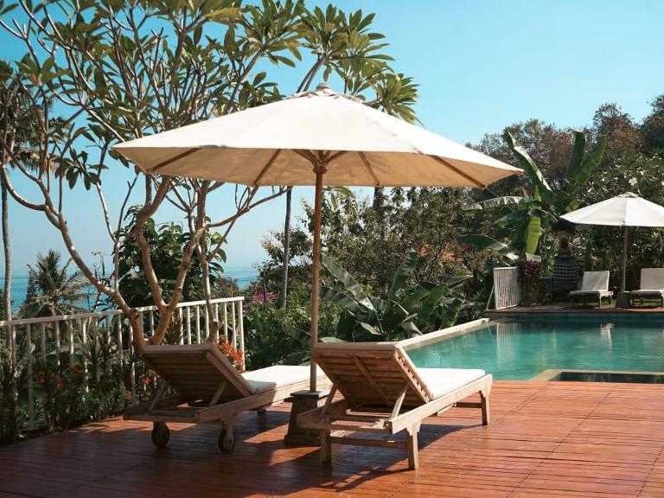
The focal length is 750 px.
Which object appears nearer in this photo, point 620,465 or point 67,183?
point 620,465

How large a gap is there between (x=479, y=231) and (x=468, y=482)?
23.6 meters

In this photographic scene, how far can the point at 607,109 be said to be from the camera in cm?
3825

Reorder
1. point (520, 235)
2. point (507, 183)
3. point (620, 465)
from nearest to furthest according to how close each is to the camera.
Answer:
point (620, 465)
point (520, 235)
point (507, 183)

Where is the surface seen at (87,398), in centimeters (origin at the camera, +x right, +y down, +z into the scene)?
(-203, 124, 632)

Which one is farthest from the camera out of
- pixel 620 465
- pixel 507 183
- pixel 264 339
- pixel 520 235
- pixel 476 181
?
pixel 507 183

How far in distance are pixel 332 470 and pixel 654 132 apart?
34.0 metres

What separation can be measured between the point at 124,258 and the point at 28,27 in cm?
602

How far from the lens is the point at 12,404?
562 cm

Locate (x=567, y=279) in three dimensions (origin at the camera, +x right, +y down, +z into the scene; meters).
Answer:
(5.14, 0.67, 16.33)

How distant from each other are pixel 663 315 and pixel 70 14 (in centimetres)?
1125

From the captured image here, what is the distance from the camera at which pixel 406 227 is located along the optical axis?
56.7 ft

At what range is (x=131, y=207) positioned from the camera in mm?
12683

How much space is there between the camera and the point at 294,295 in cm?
1404

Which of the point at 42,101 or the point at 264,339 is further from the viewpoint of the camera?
the point at 264,339

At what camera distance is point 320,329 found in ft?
42.1

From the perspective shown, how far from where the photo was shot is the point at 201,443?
212 inches

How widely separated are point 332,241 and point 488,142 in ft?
76.3

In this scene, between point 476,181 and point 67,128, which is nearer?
point 476,181

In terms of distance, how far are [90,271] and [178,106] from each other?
189cm

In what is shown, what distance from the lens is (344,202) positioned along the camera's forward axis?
59.3 feet

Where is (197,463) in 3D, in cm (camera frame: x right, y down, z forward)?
(-85, 137, 482)

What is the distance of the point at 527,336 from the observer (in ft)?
42.7
